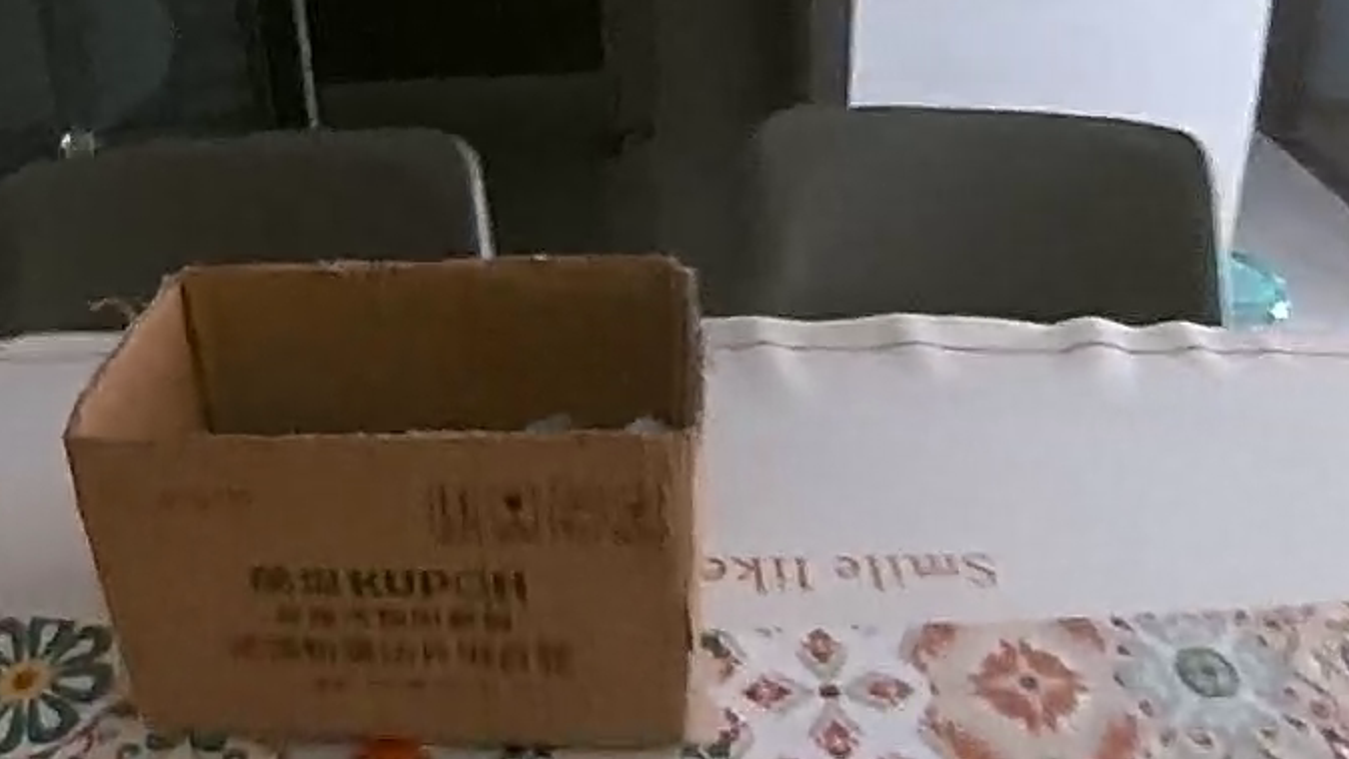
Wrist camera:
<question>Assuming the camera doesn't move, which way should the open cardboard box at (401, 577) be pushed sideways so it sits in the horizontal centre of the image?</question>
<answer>Right.</answer>
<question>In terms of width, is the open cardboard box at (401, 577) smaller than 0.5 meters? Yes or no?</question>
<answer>Yes.</answer>
